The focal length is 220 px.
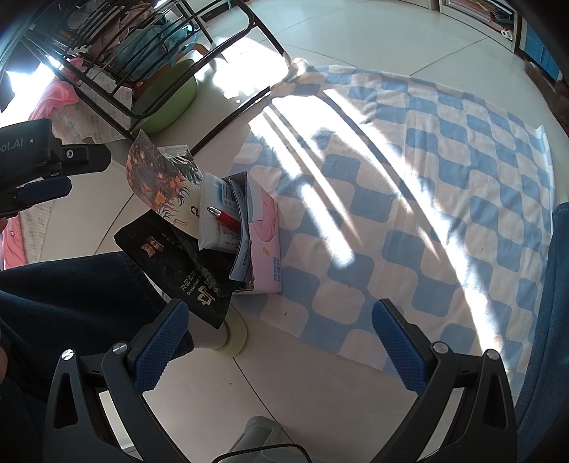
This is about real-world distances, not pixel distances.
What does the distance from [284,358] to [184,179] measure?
0.298 metres

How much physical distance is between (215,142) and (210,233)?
1.205 feet

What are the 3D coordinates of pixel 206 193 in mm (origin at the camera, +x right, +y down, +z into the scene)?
(-90, -53, 253)

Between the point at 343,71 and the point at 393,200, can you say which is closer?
the point at 393,200

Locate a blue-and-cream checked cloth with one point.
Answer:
(443, 185)

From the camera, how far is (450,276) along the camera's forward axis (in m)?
0.255

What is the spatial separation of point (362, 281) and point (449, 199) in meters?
0.203

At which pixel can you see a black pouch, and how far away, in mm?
[185,263], 233 mm

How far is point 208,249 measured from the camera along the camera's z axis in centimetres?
25.2

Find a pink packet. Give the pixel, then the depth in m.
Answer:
(266, 231), 0.314 m

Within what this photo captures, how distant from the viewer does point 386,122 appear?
351 millimetres

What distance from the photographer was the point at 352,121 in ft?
1.240

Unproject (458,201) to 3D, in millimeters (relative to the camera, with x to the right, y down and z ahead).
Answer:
(295, -60, 274)

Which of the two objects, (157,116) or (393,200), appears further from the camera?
(157,116)

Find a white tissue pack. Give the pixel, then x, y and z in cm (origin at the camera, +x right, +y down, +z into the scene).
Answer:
(217, 217), at (-7.3, -2.3, 24.5)

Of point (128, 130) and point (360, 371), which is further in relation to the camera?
point (128, 130)

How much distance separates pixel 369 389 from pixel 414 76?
2.172 feet

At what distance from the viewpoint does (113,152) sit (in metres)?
0.461

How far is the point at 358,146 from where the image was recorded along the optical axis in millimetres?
359

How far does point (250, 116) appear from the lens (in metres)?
0.489

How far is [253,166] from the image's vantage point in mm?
434
